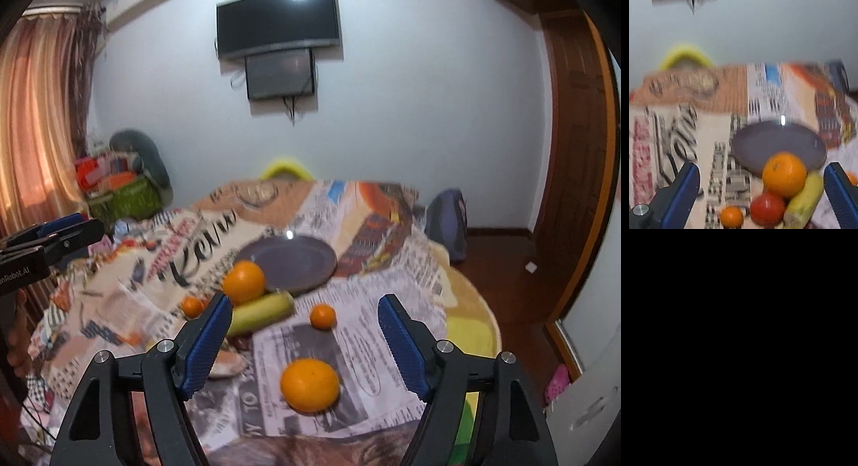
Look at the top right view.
A grasp on the big orange at 784,174 requires a jaw opening of about 66 millimetres.
